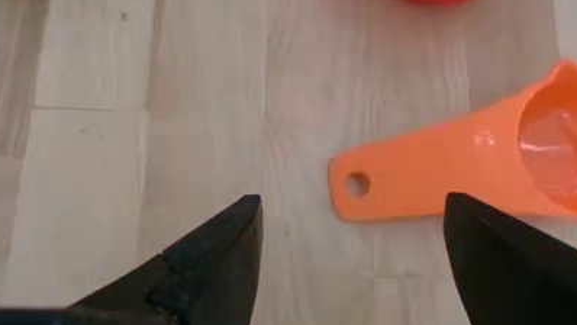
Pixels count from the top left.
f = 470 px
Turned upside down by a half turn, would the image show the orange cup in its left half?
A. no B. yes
B
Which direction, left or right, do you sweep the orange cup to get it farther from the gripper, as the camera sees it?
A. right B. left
A
